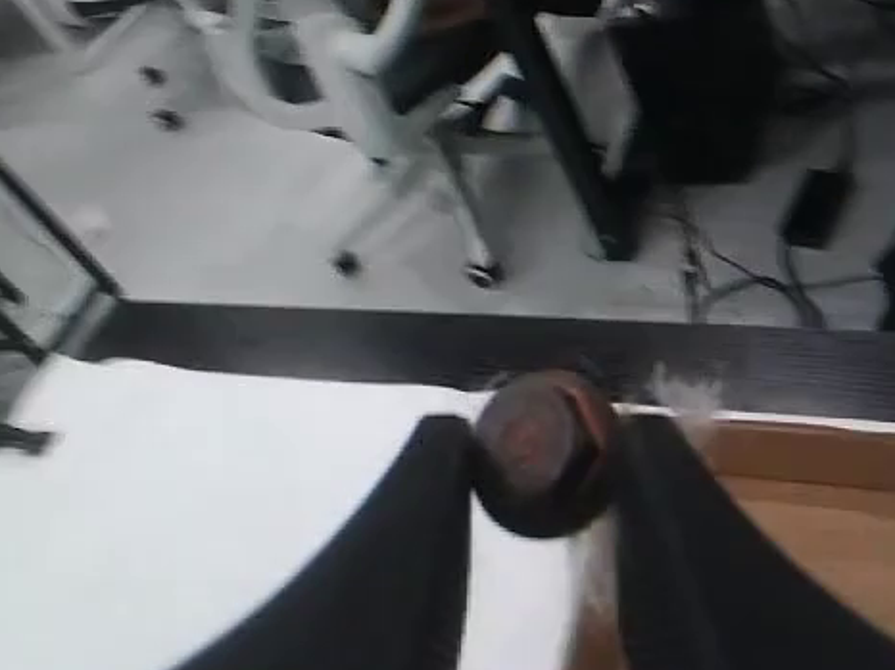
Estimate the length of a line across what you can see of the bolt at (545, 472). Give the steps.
Actual span: about 2.1 cm
Edge pixels: (545, 371), (545, 538)
Apparent span = 538 - 371 = 167 px
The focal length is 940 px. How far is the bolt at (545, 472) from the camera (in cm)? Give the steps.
Distance from the camera = focal length * actual span / apparent span = 940 * 2.1 / 167 = 11.8 cm
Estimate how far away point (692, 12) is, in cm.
164.7
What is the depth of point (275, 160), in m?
2.50
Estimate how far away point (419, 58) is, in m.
1.61
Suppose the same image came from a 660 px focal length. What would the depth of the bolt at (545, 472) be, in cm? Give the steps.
Distance from the camera = focal length * actual span / apparent span = 660 * 2.1 / 167 = 8.3 cm
